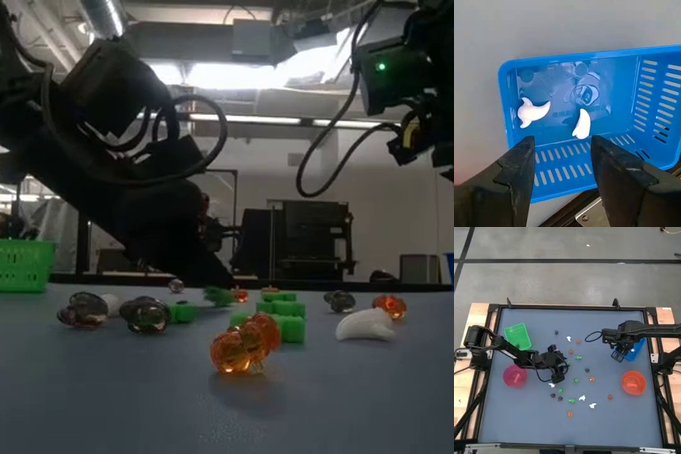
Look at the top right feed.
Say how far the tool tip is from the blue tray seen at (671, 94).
Distance is 128 mm.
